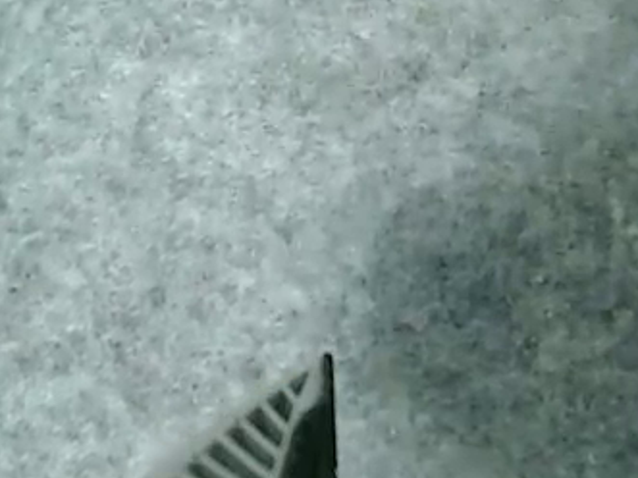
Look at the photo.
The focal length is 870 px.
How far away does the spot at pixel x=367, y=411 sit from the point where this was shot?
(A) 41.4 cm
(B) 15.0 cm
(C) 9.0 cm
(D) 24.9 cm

B

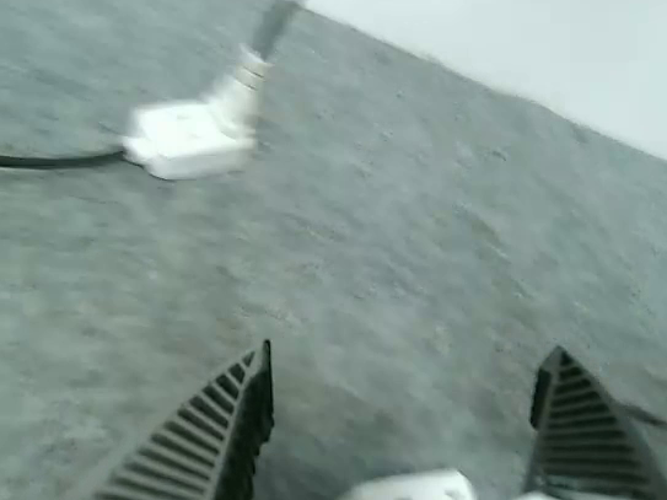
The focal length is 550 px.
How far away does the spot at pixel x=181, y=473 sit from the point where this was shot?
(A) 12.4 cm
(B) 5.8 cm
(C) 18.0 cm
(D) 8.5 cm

D

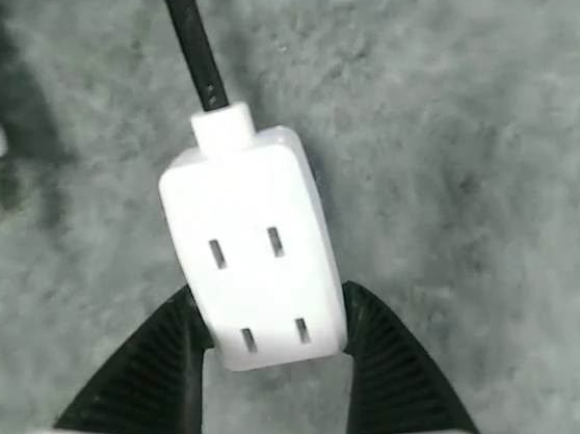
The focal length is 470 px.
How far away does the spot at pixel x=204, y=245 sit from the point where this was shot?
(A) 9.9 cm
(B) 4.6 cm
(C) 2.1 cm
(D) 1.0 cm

A

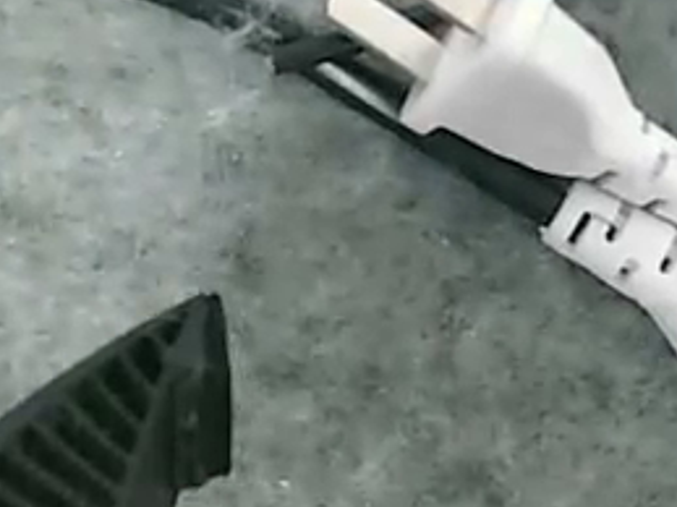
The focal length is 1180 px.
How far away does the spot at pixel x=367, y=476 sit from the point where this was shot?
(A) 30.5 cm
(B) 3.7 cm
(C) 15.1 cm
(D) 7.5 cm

C

